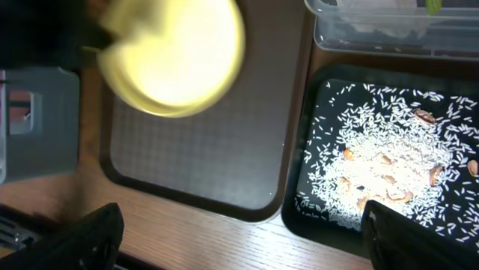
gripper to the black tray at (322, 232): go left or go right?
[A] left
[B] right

B

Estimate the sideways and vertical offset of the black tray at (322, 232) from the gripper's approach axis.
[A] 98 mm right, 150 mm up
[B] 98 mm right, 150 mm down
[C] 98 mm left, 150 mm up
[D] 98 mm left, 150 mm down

B

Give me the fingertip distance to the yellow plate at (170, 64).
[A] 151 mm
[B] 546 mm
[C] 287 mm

C

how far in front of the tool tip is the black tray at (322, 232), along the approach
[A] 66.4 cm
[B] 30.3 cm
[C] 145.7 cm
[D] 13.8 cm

D

